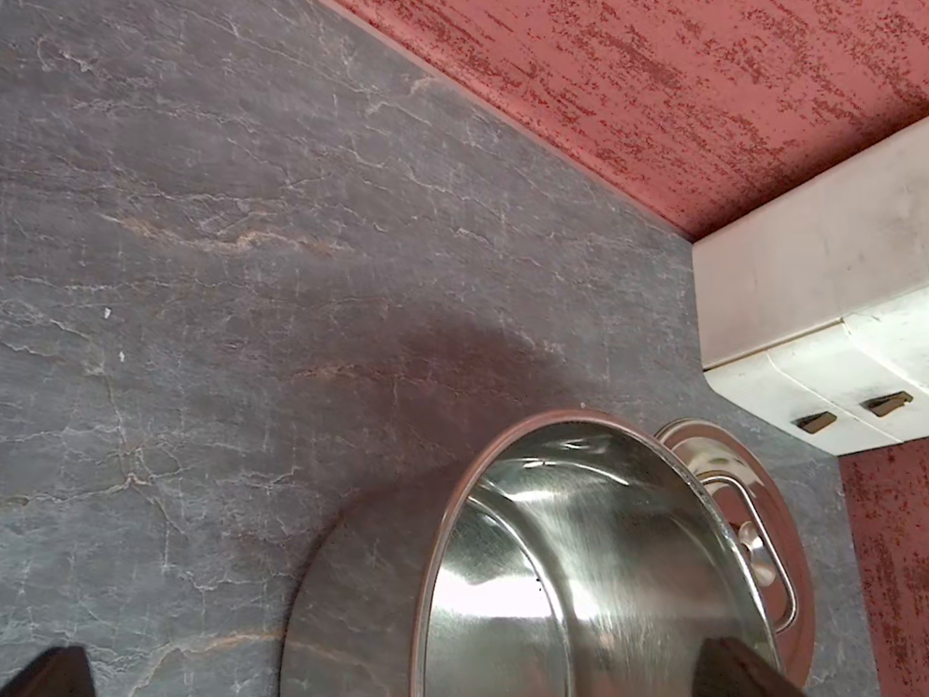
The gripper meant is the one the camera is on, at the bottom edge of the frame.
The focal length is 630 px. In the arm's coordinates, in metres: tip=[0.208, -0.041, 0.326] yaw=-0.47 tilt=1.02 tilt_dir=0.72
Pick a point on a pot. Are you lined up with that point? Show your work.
Pot: pixel (508, 605)
Going straight down, the gripper lands at: (96, 646)
Gap right in the picture ≈ 0.289 m
Gap up in the picture ≈ 0.022 m
Picture right, in the arm's axes = (cos(yaw), sin(yaw)) = (cos(-0.47), sin(-0.47)) = (0.892, -0.453)
Picture up, in the arm's axes = (-sin(yaw), cos(yaw)) = (0.453, 0.892)
Move = gap right × picture right + gap up × picture up = 0.289 × (0.892, -0.453) + 0.022 × (0.453, 0.892) = (0.268, -0.111) m
New position = tip + move = (0.208, -0.041) + (0.268, -0.111) = (0.476, -0.152) m
Distance to move = √(0.268² + (-0.111)²) = 0.290 m
Lined up (within 0.02 m)? 0.290 ≥ 0.02, so no
